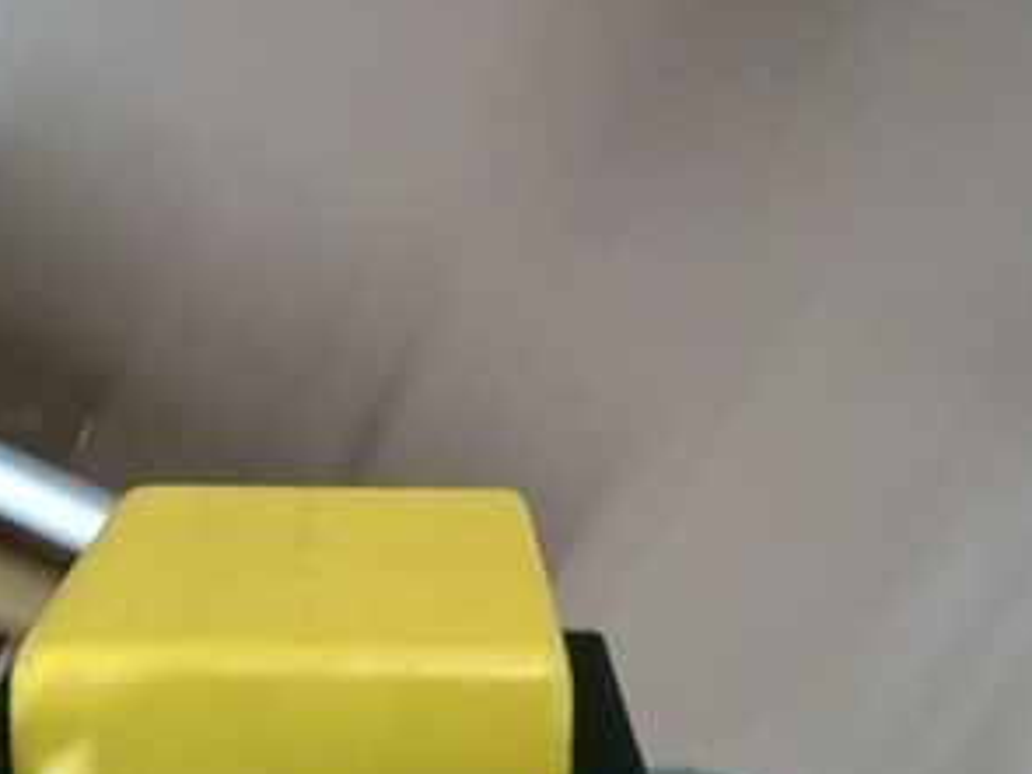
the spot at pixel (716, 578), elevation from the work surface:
0.0 cm
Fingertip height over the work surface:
33.3 cm
